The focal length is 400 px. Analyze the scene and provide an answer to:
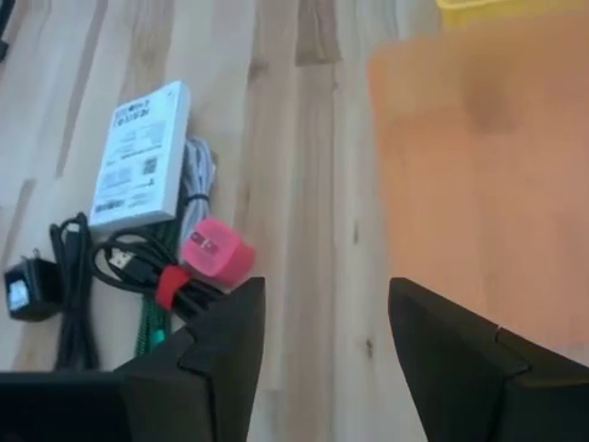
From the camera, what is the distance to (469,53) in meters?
0.32

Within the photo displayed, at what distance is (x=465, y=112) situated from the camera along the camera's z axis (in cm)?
29.8

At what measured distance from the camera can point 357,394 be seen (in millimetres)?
249

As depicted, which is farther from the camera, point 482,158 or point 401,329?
point 482,158

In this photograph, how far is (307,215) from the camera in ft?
0.98

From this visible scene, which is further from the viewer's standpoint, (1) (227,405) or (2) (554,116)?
(2) (554,116)

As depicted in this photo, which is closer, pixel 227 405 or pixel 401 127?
pixel 227 405

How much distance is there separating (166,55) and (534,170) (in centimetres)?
33.9

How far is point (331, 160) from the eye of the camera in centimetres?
31.1

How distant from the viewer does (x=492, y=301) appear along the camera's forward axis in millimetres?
250

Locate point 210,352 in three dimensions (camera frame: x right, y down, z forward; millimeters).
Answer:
(-14, 21, 65)

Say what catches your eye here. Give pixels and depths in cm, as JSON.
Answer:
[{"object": "white printed box", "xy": [142, 155], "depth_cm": 31.6}, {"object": "black adapter block", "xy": [23, 291], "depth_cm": 29.4}, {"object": "orange bin", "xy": [535, 184], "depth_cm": 26.9}, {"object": "red-pink plug", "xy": [215, 255], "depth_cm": 26.1}]

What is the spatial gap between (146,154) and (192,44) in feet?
0.47

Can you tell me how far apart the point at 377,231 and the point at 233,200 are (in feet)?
0.38

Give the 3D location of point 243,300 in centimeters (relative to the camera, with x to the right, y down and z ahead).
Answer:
(-1.1, 1.7, 8.8)

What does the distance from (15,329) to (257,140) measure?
0.25 metres

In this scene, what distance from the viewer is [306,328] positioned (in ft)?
0.89

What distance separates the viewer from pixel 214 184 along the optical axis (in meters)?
0.33
